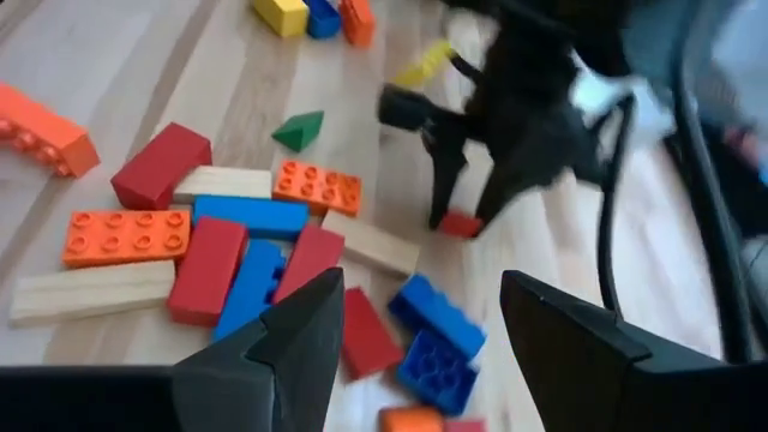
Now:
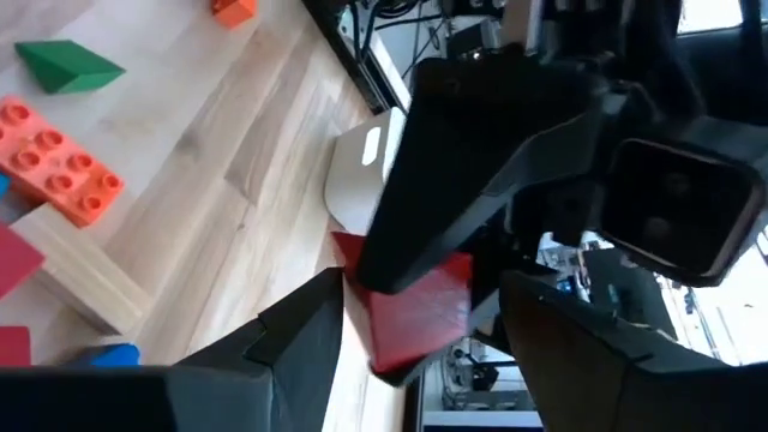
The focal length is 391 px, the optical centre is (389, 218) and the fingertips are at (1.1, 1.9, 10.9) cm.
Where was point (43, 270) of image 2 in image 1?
[347, 247]
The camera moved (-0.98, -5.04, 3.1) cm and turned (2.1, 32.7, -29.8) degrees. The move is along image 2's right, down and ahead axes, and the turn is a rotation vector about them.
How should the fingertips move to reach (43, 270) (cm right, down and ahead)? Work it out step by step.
In image 1: (347, 247)
Lens distortion: small
Without the rotation = (347, 247) rotated by (-2.1, -32.7, 29.8) degrees = (69, 170)
Shift in y = 170 − 270 = -100 px
Pixels from centre = 170 − 218 = -48 px
Depth = (focal length × move down − pixels from centre × move ahead) ÷ shift = (391 × (-5.04) − (-48) × 3.1) ÷ (-100) = (-1970.64 − (-148.8)) ÷ (-100) = -1821.84 ÷ (-100) = 18.2 cm
Right of the camera ≈ -16.3 cm
Down from the camera ≈ 2.4 cm
From the fingertips = (right, down, depth) − fingertips = (-16.3, 2.4, 18.2) − (1.1, 1.9, 10.9) = (-17.4, 0.5, 7.3) cm
Would the fingertips close on that exact spot? no
